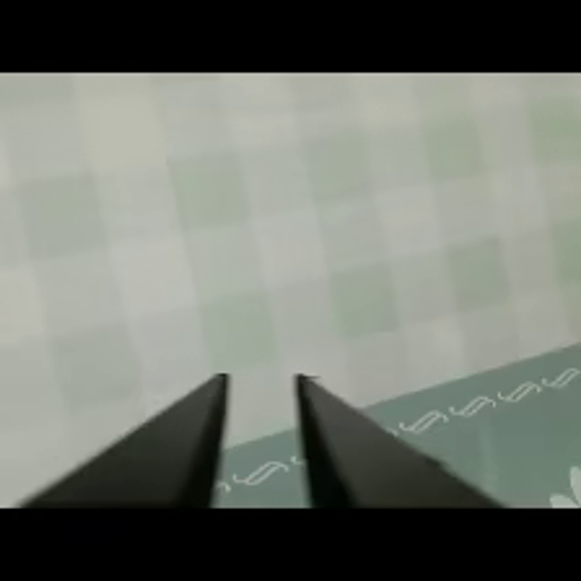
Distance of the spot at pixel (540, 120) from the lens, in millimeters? 411 mm
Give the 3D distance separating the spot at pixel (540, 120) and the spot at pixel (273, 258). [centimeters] 20.8 cm
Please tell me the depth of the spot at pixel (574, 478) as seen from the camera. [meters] 0.411 m
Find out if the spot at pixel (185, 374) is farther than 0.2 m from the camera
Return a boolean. true
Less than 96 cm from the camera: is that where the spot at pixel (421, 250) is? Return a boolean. true
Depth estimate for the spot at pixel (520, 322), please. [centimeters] 40.3 cm
